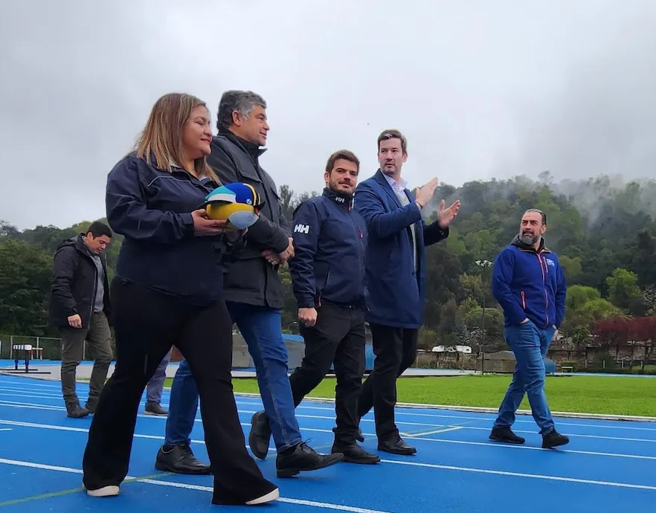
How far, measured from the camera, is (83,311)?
7766 mm

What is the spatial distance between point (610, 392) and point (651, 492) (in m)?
14.2

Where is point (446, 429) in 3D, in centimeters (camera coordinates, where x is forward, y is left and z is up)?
(727, -121, -176)

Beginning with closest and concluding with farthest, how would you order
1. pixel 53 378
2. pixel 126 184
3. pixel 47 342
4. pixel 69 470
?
pixel 126 184, pixel 69 470, pixel 53 378, pixel 47 342

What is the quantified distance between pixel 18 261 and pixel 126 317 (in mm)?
72232

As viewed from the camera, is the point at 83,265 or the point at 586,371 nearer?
the point at 83,265

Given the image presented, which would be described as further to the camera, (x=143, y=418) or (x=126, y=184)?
(x=143, y=418)

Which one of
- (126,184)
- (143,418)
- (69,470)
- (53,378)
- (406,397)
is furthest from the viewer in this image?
(53,378)

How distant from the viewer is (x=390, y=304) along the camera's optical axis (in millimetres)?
5262

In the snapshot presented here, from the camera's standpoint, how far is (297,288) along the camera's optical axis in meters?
4.56

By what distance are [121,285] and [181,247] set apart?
0.34 m

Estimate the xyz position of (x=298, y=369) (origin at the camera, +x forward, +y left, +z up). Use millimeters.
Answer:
(4898, 201, -770)

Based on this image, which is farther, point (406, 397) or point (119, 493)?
point (406, 397)

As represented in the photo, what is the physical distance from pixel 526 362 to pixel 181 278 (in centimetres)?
373

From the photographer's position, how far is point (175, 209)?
11.4ft

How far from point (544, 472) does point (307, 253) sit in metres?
2.13

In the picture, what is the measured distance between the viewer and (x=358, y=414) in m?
5.73

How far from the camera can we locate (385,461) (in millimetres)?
4916

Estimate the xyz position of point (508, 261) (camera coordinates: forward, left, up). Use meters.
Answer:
(6.32, -1.60, -0.04)

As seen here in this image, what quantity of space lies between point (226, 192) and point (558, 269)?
165 inches

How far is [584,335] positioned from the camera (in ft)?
210

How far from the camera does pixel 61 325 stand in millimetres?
7614

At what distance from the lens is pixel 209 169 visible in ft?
12.7
